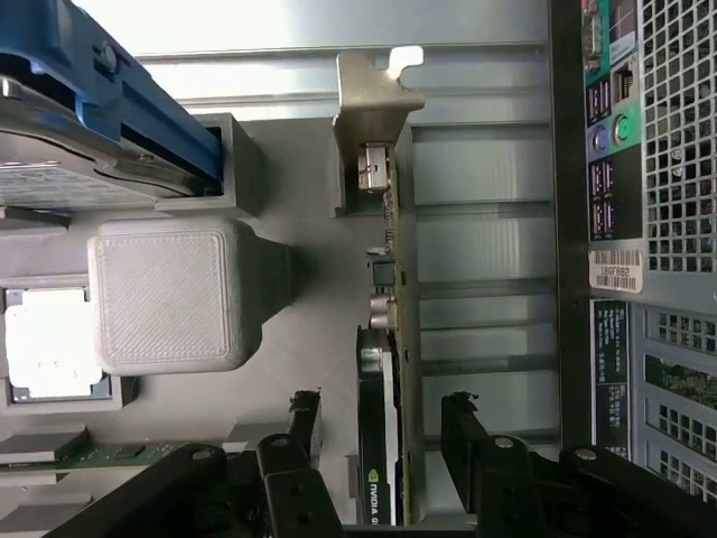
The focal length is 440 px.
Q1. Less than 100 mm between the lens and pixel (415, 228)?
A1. No.

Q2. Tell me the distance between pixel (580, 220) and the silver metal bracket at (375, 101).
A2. 150 mm.

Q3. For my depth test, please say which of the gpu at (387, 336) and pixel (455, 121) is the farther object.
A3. Pixel (455, 121).

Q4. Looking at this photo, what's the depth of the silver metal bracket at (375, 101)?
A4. 99 mm.

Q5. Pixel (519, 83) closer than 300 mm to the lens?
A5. Yes.

